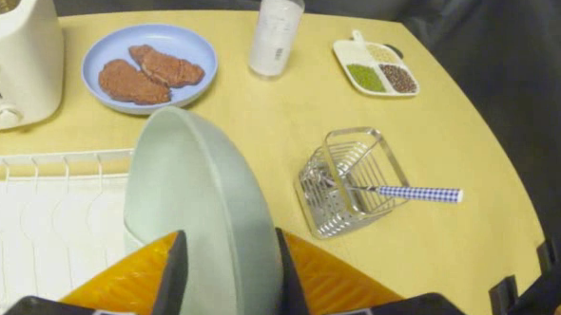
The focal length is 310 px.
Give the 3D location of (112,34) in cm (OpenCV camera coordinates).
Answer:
(-27.9, -23.3, 42.7)

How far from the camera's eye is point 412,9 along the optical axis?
835 mm

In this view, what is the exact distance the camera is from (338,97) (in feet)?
1.691

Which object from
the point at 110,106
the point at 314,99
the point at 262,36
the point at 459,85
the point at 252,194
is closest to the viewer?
the point at 252,194

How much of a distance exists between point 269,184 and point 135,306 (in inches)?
12.14

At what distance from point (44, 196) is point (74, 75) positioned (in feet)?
0.793

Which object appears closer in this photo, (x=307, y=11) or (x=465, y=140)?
(x=465, y=140)

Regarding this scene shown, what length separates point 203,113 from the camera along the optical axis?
424 mm

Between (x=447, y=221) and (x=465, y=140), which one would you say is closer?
(x=447, y=221)

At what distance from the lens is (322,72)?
1.779ft

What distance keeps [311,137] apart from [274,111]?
0.235 feet

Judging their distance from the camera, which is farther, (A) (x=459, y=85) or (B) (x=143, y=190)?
(A) (x=459, y=85)

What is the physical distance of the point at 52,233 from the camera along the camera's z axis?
264 mm

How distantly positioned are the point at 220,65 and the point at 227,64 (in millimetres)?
15

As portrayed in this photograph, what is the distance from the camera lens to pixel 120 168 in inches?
13.19

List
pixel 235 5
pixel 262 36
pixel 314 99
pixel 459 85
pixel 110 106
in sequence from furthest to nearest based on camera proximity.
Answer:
pixel 459 85, pixel 235 5, pixel 314 99, pixel 262 36, pixel 110 106

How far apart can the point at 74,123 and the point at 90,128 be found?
0.028 metres

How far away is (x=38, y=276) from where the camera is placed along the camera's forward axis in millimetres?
234

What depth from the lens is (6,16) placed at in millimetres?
202

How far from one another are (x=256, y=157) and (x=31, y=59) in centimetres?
31.5

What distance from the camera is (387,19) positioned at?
855 mm

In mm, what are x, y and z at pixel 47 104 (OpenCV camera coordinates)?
(-301, -70, 317)

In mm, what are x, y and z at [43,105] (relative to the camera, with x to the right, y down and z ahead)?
(-305, -67, 312)
